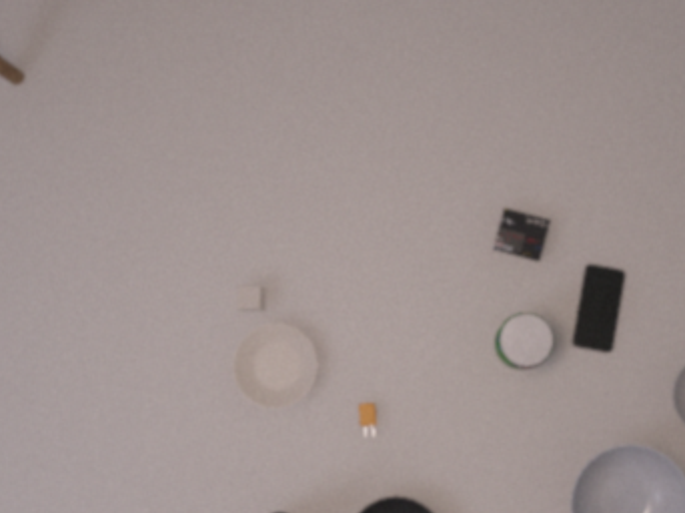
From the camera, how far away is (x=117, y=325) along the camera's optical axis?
1.53m

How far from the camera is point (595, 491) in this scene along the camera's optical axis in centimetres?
138.8

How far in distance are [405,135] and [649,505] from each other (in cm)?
73.9

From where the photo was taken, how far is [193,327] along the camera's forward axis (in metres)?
1.52

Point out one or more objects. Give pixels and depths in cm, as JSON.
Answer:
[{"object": "phone", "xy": [599, 307], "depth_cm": 142.8}, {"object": "box", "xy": [521, 235], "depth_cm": 144.2}]

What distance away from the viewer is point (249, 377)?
4.867ft

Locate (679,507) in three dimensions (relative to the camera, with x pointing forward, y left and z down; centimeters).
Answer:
(133.5, -53.1, 39.7)

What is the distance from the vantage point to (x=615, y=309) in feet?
4.67

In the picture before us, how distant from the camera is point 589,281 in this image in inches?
56.53

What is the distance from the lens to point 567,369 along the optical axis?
1.43 metres

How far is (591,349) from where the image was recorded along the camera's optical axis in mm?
1420

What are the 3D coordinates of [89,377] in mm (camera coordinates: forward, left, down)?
(1528, 422, 204)
